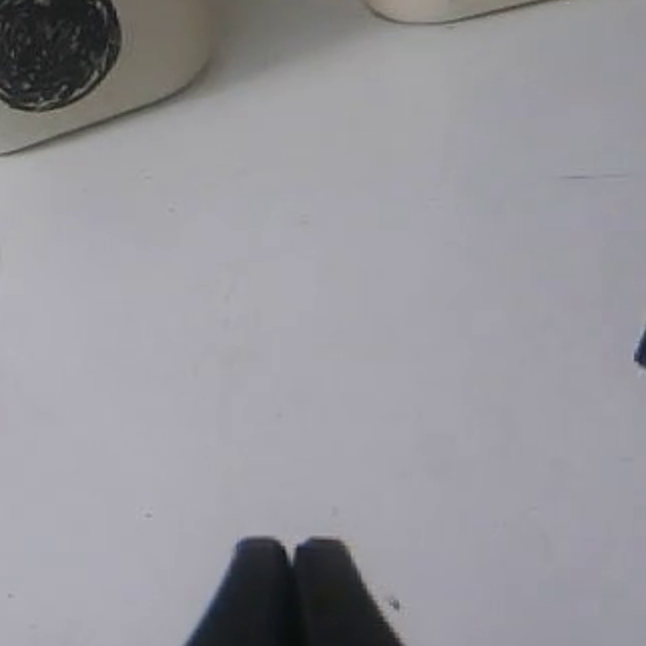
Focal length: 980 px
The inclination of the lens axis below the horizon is 41 deg.
